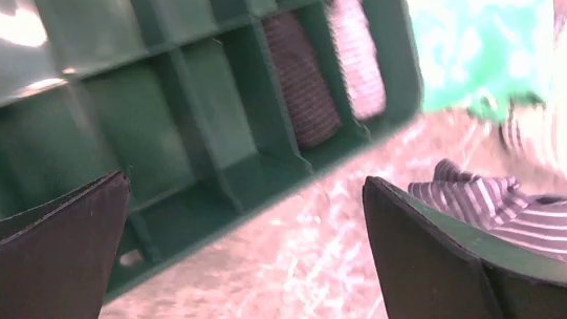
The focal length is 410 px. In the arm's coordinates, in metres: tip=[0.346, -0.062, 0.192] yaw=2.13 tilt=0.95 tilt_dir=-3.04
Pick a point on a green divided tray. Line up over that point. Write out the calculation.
Green divided tray: pixel (96, 40)
Where the gripper would land: (126, 143)
Gap right in the image: about -0.021 m
Gap up in the image: about 0.073 m
Image right, in the arm's axes = (cos(yaw), sin(yaw)) = (cos(2.13), sin(2.13)) = (-0.531, 0.848)
Image up, in the arm's axes = (-sin(yaw), cos(yaw)) = (-0.848, -0.531)
Move = gap right * image right + gap up * image up = -0.021 * (-0.531, 0.848) + 0.073 * (-0.848, -0.531) = (-0.051, -0.057) m
Goal = tip + move = (0.346, -0.062) + (-0.051, -0.057) = (0.295, -0.119) m
Distance to move = sqrt((-0.051)^2 + (-0.057)^2) = 0.076 m
Lined up already (within 0.02 m)? 0.076 >= 0.02, so no
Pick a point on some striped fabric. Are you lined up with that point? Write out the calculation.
Striped fabric: pixel (312, 113)
Where the gripper would land: (126, 143)
Gap right in the image: about 0.124 m
Gap up in the image: about 0.024 m
Image right, in the arm's axes = (cos(yaw), sin(yaw)) = (cos(2.13), sin(2.13)) = (-0.531, 0.848)
Image up, in the arm's axes = (-sin(yaw), cos(yaw)) = (-0.848, -0.531)
Move = gap right * image right + gap up * image up = 0.124 * (-0.531, 0.848) + 0.024 * (-0.848, -0.531) = (-0.086, 0.092) m
Goal = tip + move = (0.346, -0.062) + (-0.086, 0.092) = (0.260, 0.030) m
Distance to move = sqrt((-0.086)^2 + 0.092^2) = 0.126 m
Lined up (within 0.02 m)? 0.126 >= 0.02, so no
